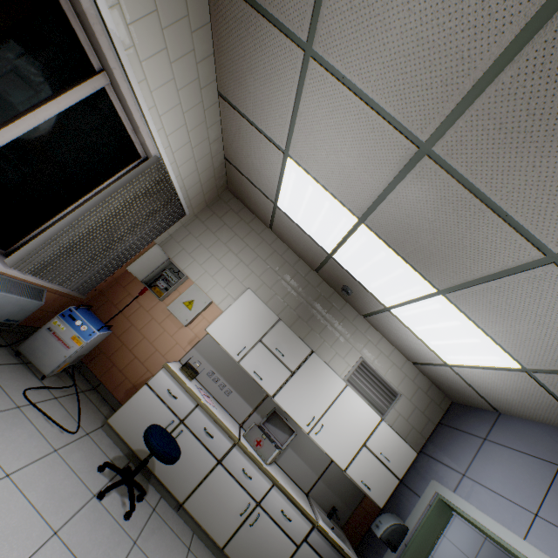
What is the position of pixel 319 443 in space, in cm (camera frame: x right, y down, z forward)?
(50, 201, 342)

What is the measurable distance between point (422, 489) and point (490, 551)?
3871 millimetres

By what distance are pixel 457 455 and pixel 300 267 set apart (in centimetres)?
314

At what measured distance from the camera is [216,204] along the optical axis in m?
4.52

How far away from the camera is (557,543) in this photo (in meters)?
2.13

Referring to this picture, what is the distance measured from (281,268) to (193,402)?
2.21 metres

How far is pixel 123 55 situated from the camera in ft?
6.11

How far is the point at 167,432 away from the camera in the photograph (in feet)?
9.30

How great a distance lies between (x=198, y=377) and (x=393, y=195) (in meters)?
3.28

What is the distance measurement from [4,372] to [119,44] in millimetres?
2943

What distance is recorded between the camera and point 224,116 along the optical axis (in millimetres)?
3115

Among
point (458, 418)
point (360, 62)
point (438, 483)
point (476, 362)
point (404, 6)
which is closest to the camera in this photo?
point (404, 6)

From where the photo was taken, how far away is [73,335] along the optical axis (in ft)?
9.75

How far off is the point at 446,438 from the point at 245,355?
291 cm

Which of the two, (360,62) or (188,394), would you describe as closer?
(360,62)

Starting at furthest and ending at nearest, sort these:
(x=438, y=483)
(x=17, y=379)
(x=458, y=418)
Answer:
(x=458, y=418), (x=438, y=483), (x=17, y=379)

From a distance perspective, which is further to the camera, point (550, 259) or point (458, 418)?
point (458, 418)

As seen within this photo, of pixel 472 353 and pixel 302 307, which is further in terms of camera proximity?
pixel 302 307

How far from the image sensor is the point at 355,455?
3.45 m

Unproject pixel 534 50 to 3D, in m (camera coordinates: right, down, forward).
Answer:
(1.03, -0.93, 1.13)

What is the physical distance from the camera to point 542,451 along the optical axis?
270 centimetres

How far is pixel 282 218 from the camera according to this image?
390cm

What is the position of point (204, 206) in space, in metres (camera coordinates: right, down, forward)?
(-1.19, -1.16, 4.46)
